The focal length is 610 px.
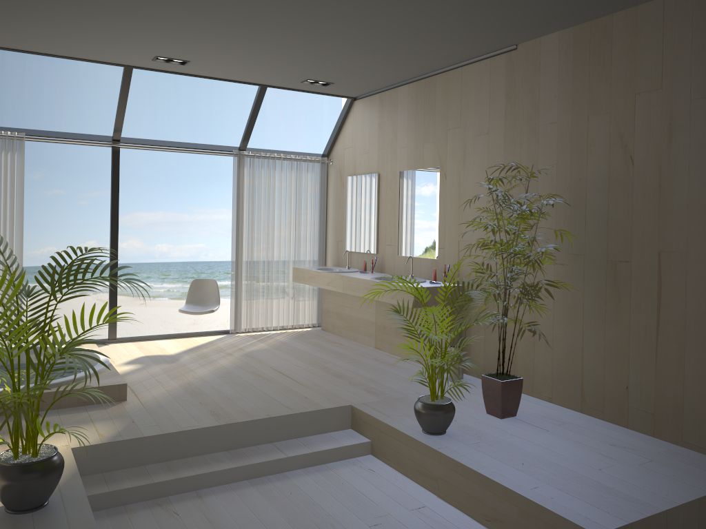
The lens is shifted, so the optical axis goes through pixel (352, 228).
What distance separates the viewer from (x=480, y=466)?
3.30m

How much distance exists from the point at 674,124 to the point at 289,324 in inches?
191

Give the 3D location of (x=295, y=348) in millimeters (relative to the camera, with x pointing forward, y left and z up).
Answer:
(6269, 591, -1244)

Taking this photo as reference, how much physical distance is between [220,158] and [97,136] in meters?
10.8

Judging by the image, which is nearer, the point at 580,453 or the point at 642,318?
the point at 580,453

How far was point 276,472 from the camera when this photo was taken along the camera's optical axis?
3.78m

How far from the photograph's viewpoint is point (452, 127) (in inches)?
218

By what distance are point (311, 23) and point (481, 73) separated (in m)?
1.62

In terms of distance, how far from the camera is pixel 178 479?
348 cm

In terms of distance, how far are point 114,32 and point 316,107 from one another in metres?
13.0

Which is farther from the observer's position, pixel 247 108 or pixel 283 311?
pixel 247 108

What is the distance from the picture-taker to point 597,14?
4.15 metres

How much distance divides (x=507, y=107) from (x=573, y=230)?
3.92 feet

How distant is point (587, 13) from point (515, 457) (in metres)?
2.91

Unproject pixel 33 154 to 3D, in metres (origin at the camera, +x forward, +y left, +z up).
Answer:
(15.07, 7.89, 1.81)

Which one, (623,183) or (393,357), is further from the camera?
(393,357)

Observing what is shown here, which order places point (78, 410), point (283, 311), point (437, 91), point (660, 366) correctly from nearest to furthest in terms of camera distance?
point (660, 366) → point (78, 410) → point (437, 91) → point (283, 311)

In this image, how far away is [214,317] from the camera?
16956 millimetres

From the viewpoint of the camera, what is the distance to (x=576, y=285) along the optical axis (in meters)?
4.34

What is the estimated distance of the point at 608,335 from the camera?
4.12 metres

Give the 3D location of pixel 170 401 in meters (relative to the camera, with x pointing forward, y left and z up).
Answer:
(4.37, 1.31, -1.24)

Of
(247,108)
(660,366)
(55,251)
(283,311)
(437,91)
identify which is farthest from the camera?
(247,108)

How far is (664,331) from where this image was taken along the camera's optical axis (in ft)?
12.4
